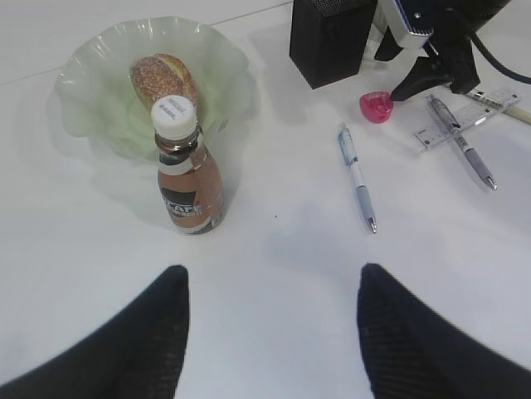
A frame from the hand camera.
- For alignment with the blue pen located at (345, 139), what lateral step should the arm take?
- Right 90 millimeters.
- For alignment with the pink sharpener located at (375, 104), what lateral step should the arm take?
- Right 130 millimeters.
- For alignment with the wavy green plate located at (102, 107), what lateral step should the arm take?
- Left 202 millimeters.
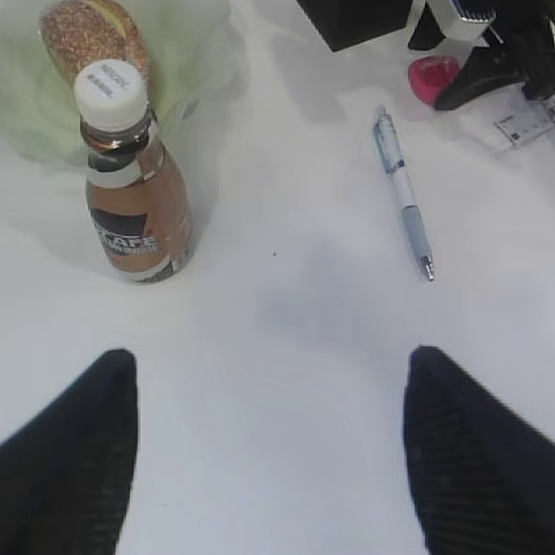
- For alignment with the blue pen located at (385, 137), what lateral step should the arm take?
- Right 89 millimeters.
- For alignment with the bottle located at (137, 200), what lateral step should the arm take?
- Left 70 millimeters.
